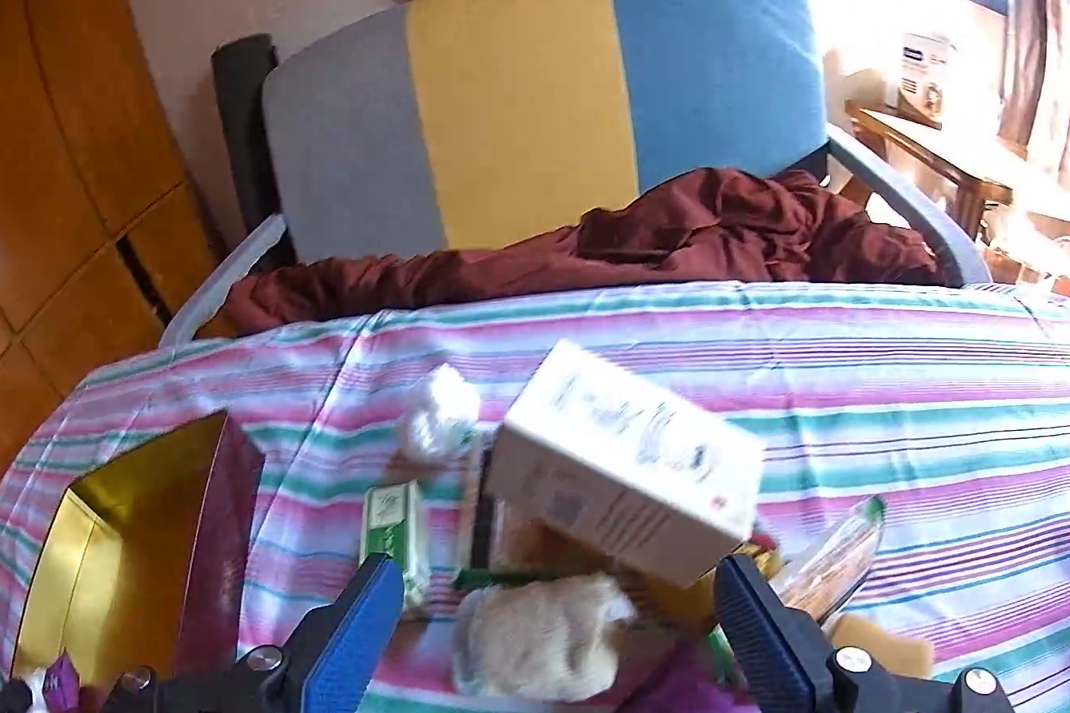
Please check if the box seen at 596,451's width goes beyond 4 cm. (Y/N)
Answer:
Y
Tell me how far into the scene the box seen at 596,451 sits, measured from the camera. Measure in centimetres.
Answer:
16.8
